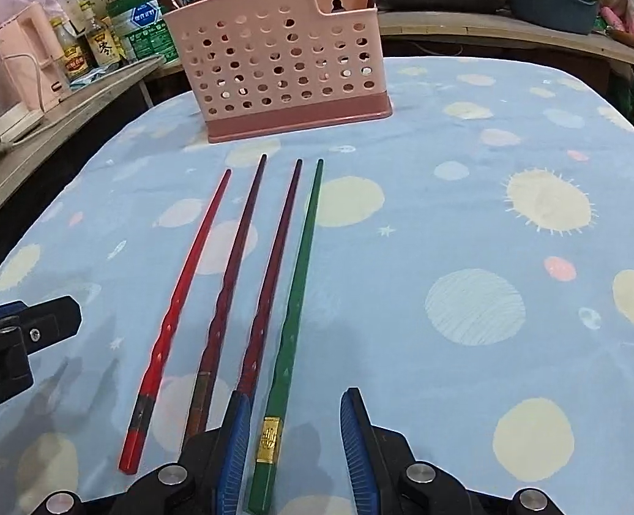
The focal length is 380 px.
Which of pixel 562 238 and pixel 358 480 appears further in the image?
pixel 562 238

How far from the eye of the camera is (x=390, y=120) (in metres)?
0.326

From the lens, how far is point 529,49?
593 mm

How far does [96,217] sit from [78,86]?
2.333ft

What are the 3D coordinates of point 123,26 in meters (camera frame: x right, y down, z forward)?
(-0.371, -0.484, 0.589)

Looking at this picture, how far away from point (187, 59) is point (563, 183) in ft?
1.090

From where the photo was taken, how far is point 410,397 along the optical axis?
0.143 metres

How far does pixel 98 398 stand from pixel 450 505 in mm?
182

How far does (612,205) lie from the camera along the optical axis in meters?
0.203

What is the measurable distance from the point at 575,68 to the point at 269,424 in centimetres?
89.1

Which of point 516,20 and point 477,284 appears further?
point 516,20

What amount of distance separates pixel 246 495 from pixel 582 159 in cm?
32.2

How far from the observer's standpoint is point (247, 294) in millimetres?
202

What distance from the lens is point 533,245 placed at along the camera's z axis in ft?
0.623

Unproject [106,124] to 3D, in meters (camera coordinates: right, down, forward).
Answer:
(-0.354, -0.243, 0.556)

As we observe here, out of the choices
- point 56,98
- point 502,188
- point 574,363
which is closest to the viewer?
point 574,363

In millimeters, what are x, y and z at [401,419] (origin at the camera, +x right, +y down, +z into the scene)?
(34, 63, 138)

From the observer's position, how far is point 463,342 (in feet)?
0.516

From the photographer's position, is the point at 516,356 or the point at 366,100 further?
the point at 366,100

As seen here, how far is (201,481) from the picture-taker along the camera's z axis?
70 millimetres

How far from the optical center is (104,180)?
0.374 m

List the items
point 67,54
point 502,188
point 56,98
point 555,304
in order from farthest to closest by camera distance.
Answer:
1. point 67,54
2. point 56,98
3. point 502,188
4. point 555,304

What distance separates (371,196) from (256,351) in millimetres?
129
